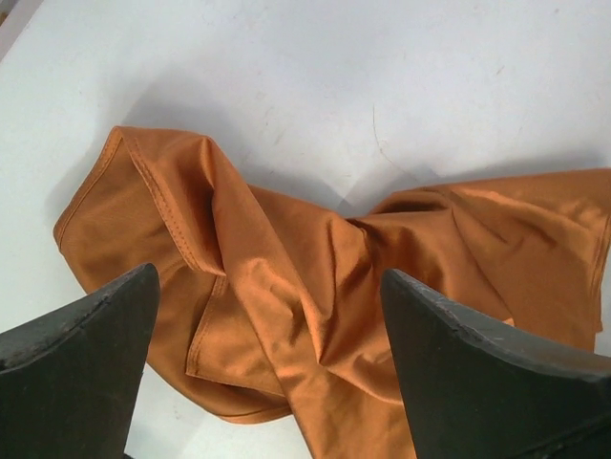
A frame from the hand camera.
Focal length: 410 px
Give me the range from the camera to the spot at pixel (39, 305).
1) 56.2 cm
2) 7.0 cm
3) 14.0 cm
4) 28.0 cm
4
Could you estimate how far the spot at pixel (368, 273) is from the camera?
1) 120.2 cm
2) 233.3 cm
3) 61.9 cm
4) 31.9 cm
4
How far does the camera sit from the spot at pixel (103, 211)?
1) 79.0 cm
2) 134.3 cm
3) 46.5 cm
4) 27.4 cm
4
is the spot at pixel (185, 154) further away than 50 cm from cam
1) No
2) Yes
1
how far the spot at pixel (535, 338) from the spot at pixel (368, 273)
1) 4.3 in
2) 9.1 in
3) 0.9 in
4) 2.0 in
2
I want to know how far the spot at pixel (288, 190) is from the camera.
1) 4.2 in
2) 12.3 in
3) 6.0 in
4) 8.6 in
2
